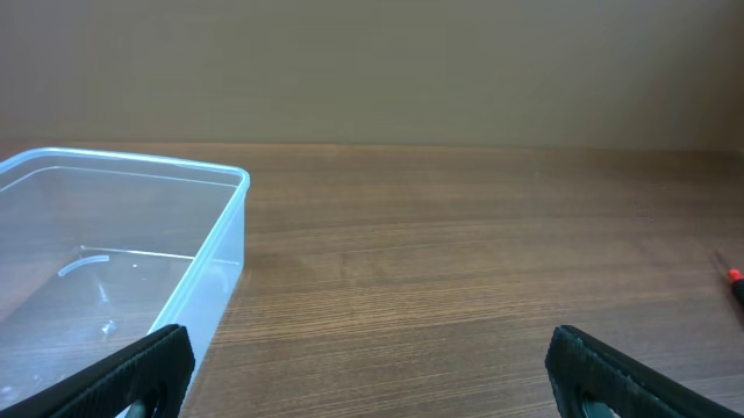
Prompt: What direction, left or right, puts the gripper in line with the container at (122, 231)?
Response: left

Prompt: how far do I still have to push forward to be even with the container
Measure in centimetres. Just the number.
Response: 23.1

